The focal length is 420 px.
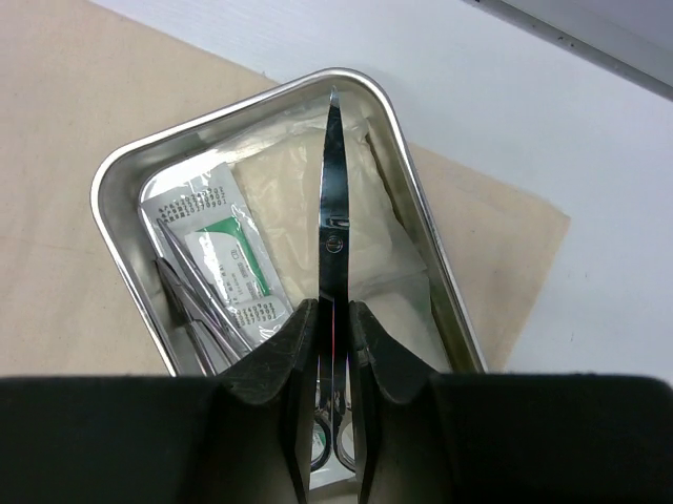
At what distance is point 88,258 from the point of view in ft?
0.781

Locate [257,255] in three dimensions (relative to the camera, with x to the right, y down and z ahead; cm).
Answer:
(-4.4, 0.3, 23.8)

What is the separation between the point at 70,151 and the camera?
23.2cm

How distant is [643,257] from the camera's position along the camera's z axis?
0.293 m

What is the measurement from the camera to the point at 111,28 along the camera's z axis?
0.229 m

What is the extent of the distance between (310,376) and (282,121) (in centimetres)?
15.4

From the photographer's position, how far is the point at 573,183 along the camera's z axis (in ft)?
0.917

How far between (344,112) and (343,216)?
0.404 feet

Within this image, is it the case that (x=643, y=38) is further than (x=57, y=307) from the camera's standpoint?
Yes

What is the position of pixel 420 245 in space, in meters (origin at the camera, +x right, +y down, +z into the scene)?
(0.049, -0.003, 0.239)

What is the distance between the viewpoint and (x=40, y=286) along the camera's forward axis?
0.770 feet

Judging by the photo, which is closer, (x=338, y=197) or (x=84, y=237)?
(x=338, y=197)

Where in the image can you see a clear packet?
[216,257]

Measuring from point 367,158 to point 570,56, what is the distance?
162mm

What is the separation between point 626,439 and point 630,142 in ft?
1.063

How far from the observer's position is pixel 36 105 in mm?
227

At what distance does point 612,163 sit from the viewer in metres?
0.282

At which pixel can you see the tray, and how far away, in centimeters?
[116, 173], 20.2 centimeters

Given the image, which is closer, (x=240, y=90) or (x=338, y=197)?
(x=338, y=197)
